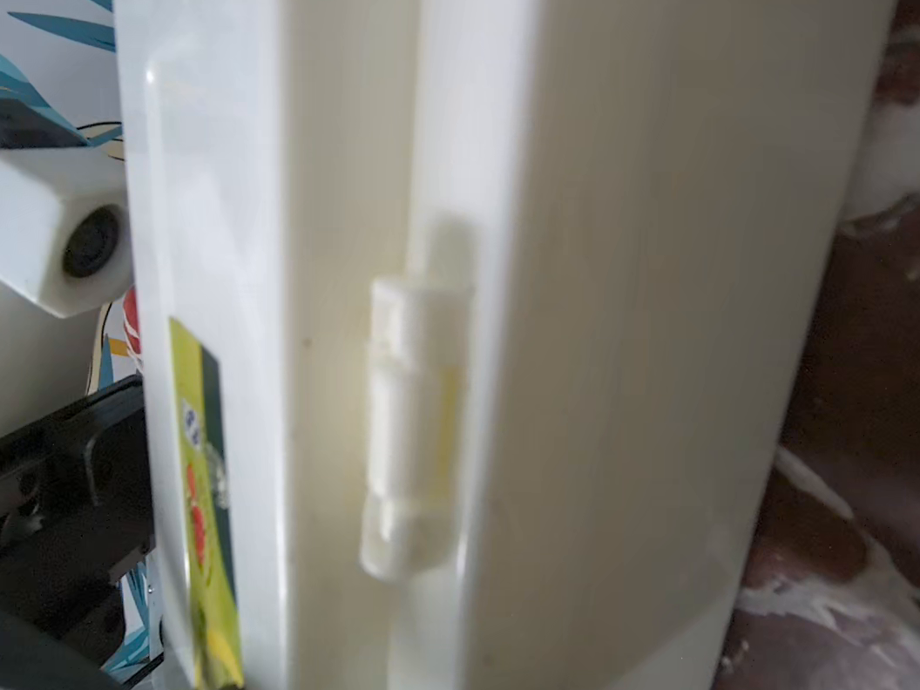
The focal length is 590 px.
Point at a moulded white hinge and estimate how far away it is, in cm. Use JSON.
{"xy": [416, 428], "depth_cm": 6.2}
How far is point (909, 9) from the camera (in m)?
0.08
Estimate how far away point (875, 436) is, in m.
0.09
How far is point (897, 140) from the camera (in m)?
0.09
